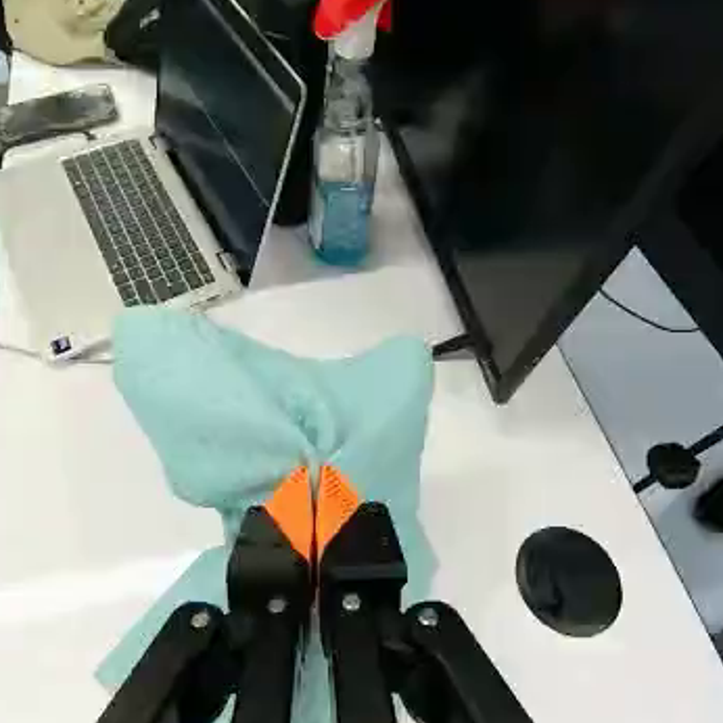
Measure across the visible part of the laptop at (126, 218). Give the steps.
Real span ≈ 36.4 cm
Opposite edges: (36, 333), (266, 41)
Apparent span = sqrt((266 - 36)^2 + (333 - 41)^2) = 372 px
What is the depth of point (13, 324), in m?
0.540
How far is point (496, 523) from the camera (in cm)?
45.4
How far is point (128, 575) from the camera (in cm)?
42.6
